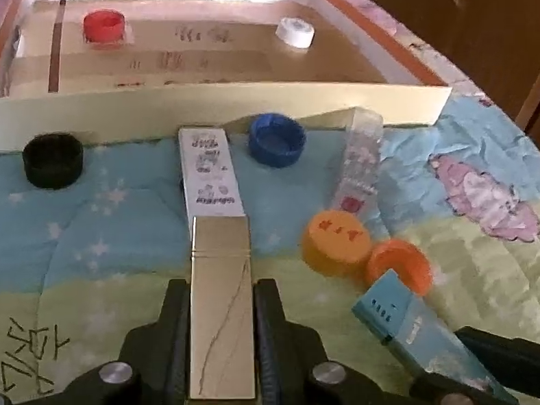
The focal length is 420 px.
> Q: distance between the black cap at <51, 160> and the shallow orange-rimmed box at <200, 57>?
Close to 140 millimetres.
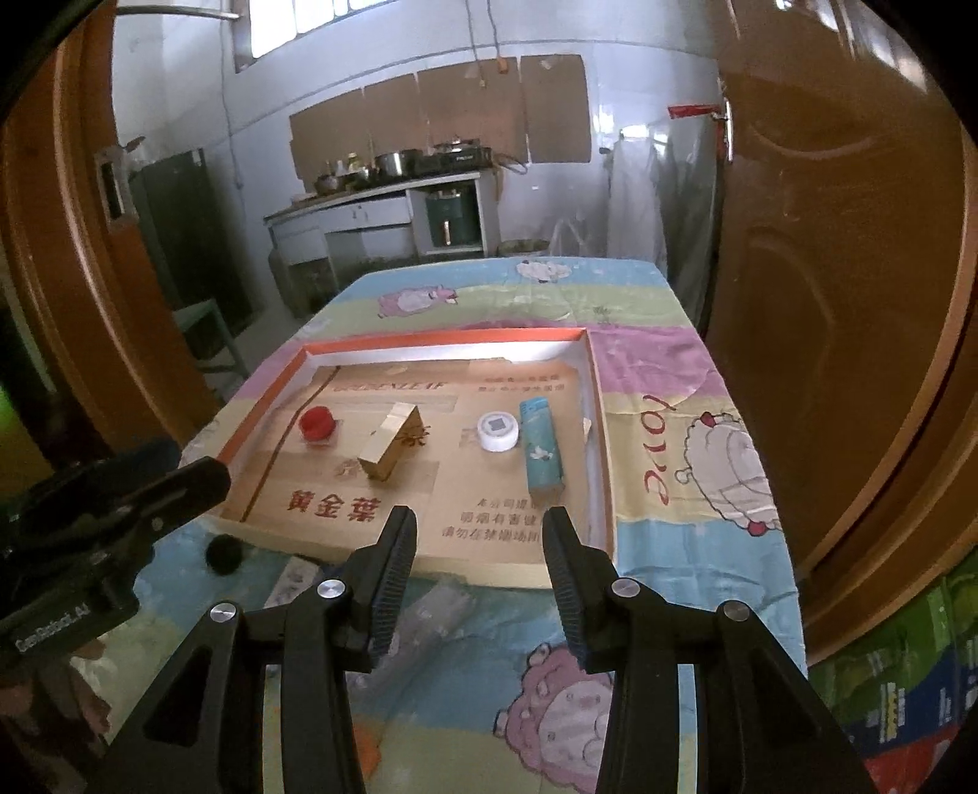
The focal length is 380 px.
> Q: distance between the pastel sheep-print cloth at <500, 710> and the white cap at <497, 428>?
Close to 180 millimetres.
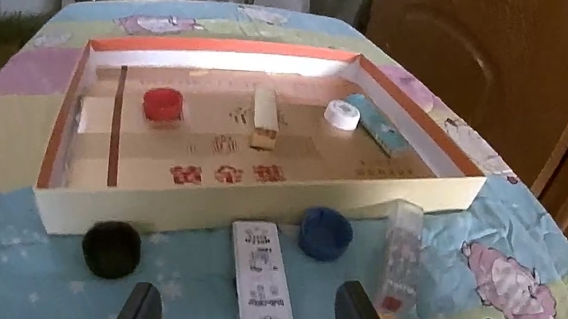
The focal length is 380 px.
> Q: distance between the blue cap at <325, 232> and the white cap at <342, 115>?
Close to 134 millimetres.
